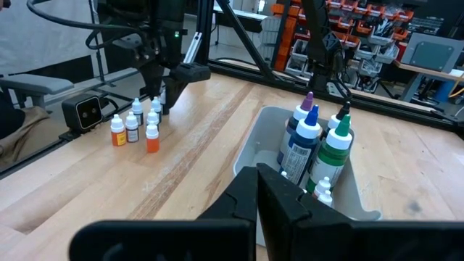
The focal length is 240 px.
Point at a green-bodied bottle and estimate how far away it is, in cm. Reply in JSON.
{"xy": [334, 149], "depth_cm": 28.4}
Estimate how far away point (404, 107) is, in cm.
65.6
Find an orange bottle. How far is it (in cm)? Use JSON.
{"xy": [152, 129], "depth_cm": 34.2}
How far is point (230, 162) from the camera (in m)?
0.36
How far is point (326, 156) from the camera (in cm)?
29.1
